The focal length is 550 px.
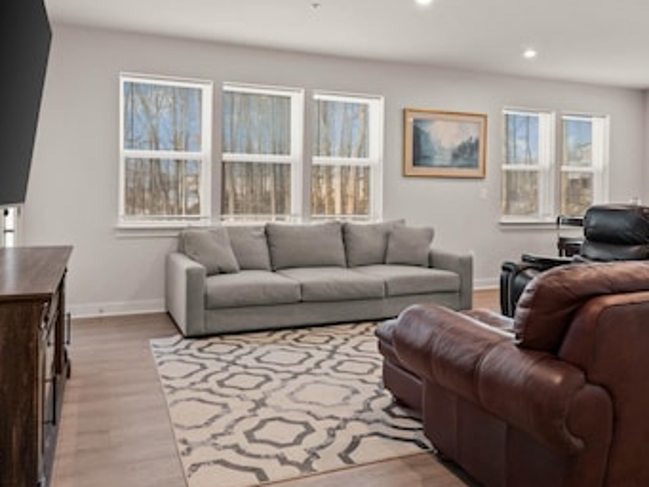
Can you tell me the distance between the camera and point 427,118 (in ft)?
19.9

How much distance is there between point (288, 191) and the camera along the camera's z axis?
560 cm

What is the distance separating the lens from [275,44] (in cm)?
514

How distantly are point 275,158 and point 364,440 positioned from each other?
343 centimetres

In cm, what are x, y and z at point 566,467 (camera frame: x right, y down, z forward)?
(70, 65, 170)

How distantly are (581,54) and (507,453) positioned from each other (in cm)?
492

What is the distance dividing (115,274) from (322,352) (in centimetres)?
216

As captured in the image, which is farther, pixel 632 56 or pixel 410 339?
pixel 632 56

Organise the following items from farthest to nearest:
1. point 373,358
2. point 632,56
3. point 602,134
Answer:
point 602,134
point 632,56
point 373,358

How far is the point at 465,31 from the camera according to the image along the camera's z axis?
4787 mm

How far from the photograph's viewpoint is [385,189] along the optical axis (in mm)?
5942

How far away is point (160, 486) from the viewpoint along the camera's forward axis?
216 cm

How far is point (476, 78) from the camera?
632 cm

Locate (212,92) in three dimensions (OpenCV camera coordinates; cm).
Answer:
(-107, -144, 509)

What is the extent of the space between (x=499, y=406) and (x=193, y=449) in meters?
1.35

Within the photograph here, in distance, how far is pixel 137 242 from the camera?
4.95 metres

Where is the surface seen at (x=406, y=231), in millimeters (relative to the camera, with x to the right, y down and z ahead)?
(780, -136, 5362)

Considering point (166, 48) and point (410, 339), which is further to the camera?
point (166, 48)

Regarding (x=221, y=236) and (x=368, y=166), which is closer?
(x=221, y=236)

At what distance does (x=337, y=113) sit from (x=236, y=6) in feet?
6.29

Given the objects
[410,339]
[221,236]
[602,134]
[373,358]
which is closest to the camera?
[410,339]

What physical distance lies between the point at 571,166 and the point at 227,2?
501cm

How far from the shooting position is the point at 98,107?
15.4 ft
